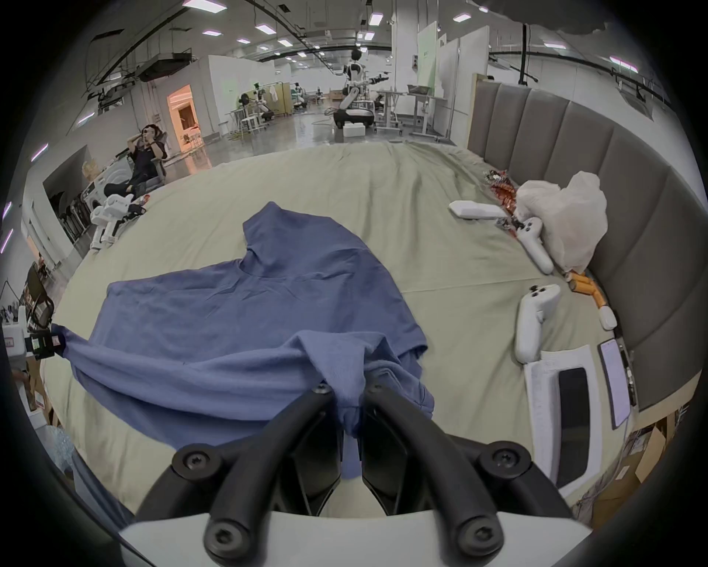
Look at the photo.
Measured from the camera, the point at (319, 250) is 12.2 in away.
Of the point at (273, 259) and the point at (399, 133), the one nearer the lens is the point at (273, 259).
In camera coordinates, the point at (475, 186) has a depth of 17.9 in.
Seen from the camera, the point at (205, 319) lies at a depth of 9.6 in.
